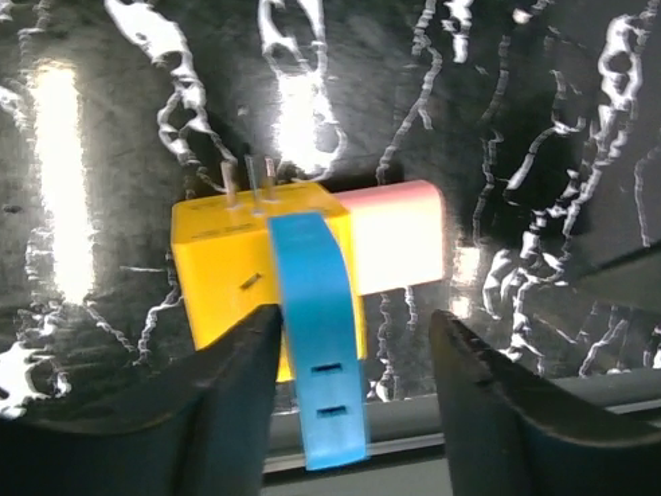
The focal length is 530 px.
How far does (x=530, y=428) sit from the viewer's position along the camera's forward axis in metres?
0.067

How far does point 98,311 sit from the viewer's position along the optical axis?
0.226 m

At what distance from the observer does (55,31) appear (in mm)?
191

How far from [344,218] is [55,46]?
0.398 ft

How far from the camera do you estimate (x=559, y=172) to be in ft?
0.859

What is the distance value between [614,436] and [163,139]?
7.57 inches

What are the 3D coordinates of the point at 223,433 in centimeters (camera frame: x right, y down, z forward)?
(-1.7, 3.0, 8.7)

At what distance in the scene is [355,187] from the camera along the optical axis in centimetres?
23.7

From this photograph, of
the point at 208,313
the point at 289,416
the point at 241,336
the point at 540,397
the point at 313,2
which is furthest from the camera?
the point at 289,416

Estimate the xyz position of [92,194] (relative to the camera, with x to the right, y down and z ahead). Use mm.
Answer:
(-93, -21, 211)

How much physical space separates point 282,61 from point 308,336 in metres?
0.126

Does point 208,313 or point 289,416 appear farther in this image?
point 289,416

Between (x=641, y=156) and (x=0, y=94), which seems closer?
(x=0, y=94)

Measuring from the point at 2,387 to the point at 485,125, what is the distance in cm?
24.2

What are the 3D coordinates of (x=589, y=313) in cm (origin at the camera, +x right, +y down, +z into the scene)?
(15.2, 3.9, 29.7)

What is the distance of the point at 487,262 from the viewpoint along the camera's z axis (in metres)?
0.268

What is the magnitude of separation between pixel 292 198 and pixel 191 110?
0.173 feet

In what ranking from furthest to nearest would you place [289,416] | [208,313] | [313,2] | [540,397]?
[289,416]
[313,2]
[208,313]
[540,397]

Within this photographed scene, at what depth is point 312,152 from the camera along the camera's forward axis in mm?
227

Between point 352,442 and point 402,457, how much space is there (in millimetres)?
161

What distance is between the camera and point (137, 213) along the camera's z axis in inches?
8.57

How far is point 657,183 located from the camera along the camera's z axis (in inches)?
11.02
